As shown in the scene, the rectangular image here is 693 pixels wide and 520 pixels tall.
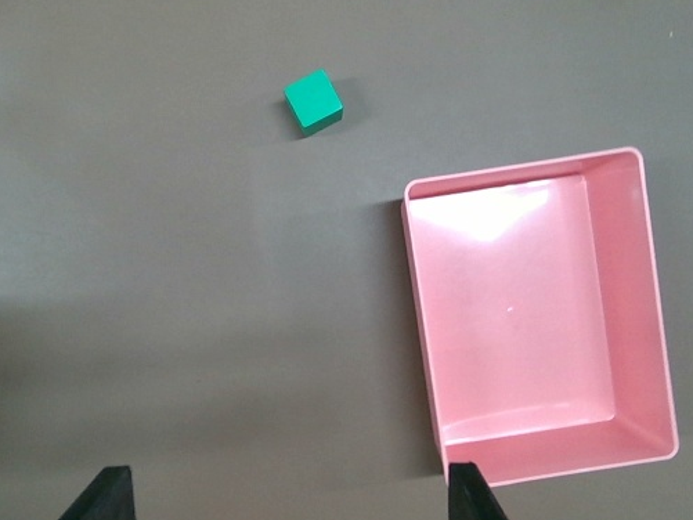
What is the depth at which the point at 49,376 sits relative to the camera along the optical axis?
62.7cm

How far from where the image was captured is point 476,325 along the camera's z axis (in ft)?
2.12

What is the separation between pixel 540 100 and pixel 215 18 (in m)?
0.39

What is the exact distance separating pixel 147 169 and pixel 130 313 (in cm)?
17.2

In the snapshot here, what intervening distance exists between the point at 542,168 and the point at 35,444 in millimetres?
671

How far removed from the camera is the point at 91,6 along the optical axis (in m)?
0.62

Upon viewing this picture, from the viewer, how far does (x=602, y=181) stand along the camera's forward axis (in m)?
0.62

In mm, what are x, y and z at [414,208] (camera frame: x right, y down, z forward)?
(80, -61, 640)

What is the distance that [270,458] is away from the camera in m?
0.64

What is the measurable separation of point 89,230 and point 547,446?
0.59 metres

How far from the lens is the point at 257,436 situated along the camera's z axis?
25.15 inches

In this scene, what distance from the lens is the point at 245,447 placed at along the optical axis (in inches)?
25.13

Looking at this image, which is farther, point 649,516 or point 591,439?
point 649,516

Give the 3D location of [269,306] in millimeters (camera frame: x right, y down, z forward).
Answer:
(-93, 56, 636)

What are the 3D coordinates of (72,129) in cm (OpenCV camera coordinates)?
(-32.3, -15.4, 62.2)

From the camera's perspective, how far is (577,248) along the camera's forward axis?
0.65 m

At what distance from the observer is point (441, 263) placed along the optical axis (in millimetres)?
643

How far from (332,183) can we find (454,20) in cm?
23.7

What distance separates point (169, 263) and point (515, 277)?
1.354 feet
